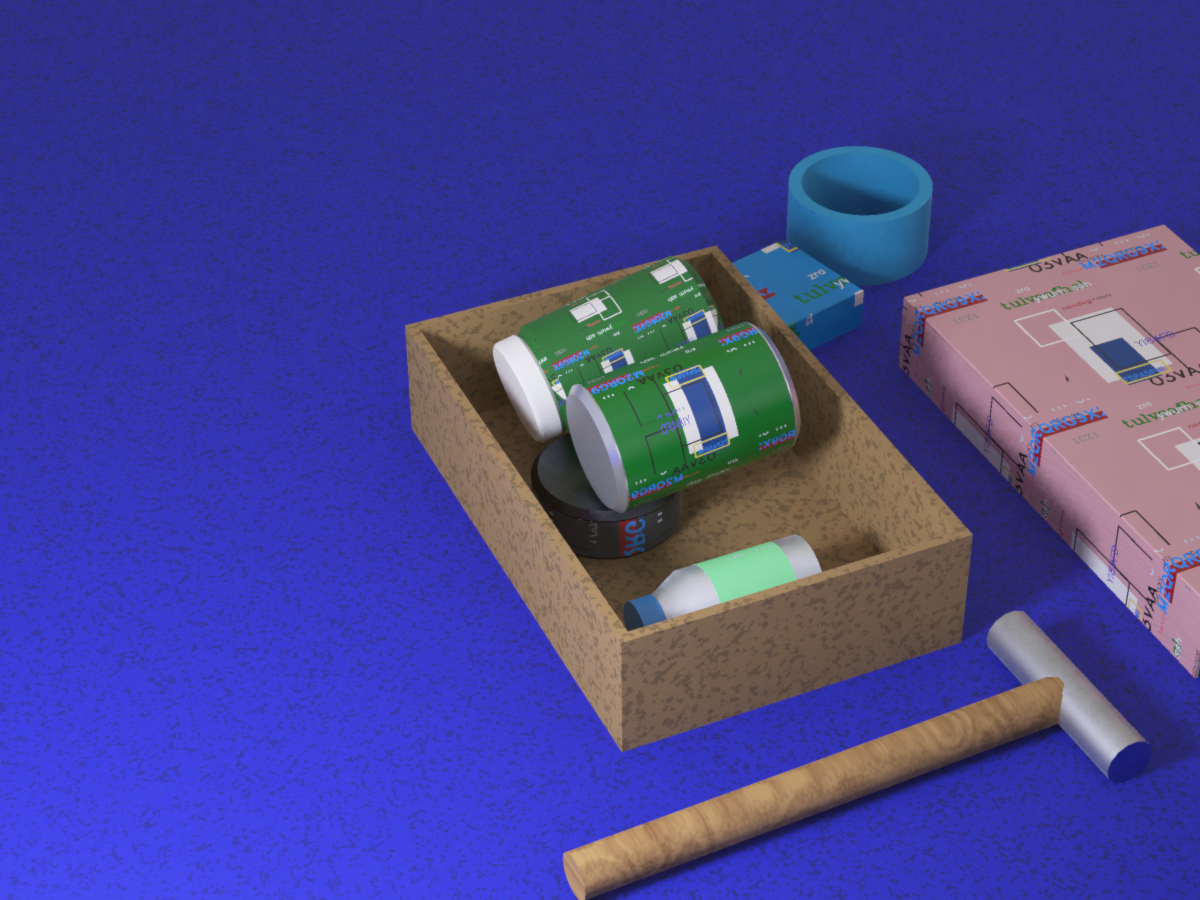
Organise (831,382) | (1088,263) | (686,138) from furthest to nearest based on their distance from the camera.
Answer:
(686,138), (1088,263), (831,382)

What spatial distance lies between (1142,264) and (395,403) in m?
0.463

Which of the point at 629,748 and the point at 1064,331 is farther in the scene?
the point at 1064,331

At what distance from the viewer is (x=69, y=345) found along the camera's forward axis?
160.4 cm

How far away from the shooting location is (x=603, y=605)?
1294mm

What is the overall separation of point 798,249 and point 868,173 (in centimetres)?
9.7

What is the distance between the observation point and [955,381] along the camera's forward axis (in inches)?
59.70

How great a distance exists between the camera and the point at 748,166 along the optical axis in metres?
1.766

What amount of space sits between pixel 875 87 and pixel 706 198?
194mm

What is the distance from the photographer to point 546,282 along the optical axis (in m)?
1.656

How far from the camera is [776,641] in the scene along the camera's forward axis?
131.9 centimetres

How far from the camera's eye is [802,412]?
1.482 m

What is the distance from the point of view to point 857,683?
135.7cm

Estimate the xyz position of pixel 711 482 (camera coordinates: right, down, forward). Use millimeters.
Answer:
(64, 19, 1487)

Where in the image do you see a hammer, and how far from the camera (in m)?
(880, 764), 1.277 m

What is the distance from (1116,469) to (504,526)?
1.106 ft

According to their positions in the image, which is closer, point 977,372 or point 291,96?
point 977,372

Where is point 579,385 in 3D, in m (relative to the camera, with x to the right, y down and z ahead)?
(-0.011, -0.035, 1.385)
